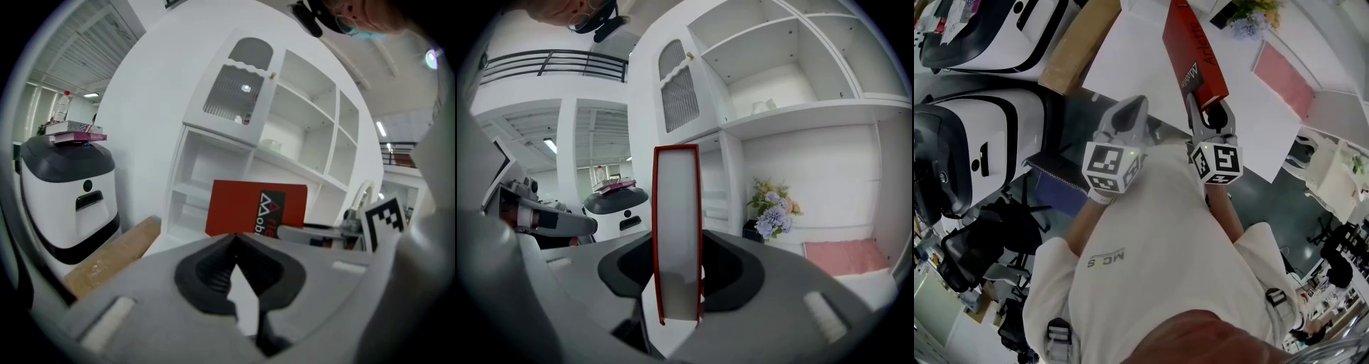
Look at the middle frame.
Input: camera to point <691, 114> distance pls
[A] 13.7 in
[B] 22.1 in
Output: [A]
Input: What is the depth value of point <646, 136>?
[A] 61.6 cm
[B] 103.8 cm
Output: [B]
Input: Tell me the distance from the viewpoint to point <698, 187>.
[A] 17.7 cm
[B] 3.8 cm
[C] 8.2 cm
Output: [C]
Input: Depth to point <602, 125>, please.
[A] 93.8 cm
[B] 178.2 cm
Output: [B]
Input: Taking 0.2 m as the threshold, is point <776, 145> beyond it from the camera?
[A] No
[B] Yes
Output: [B]
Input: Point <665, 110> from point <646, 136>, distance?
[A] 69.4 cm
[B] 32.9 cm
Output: [A]
